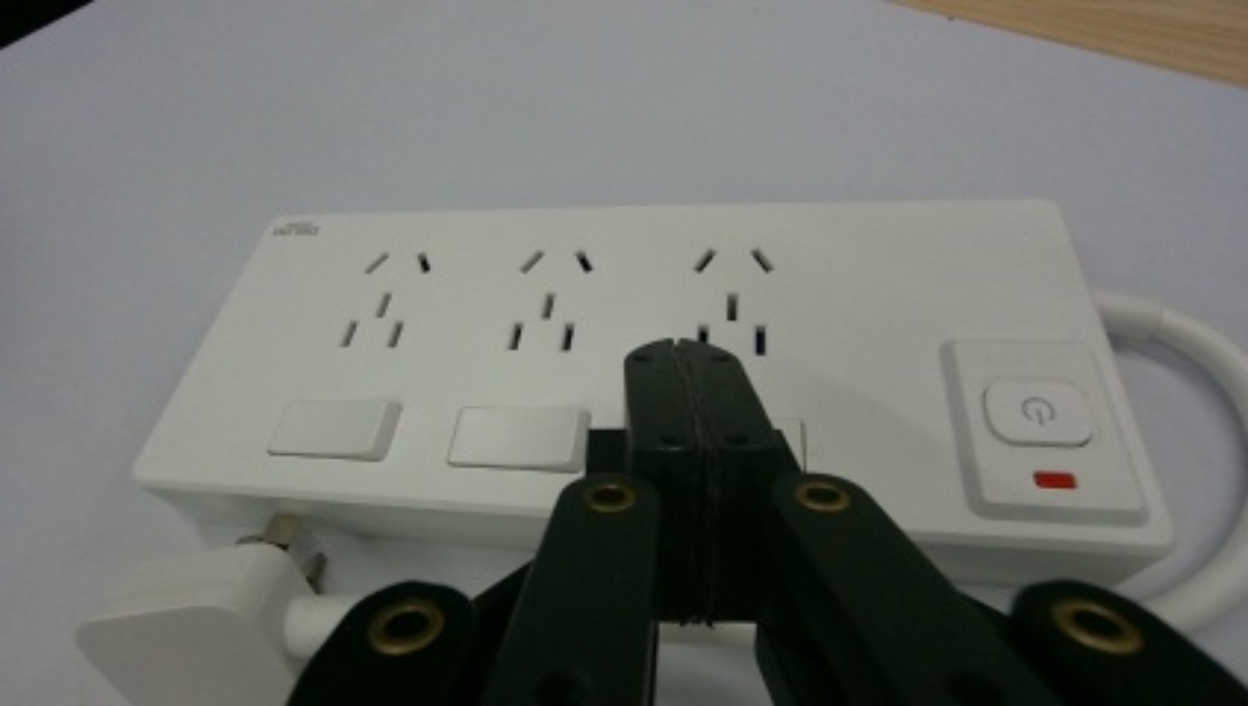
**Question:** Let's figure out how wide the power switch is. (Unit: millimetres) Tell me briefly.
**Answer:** About 18 mm, judging by the image.

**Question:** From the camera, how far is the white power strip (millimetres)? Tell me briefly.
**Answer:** Looks like 154 mm.

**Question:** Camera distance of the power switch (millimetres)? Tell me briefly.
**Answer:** Depth: 120 mm.

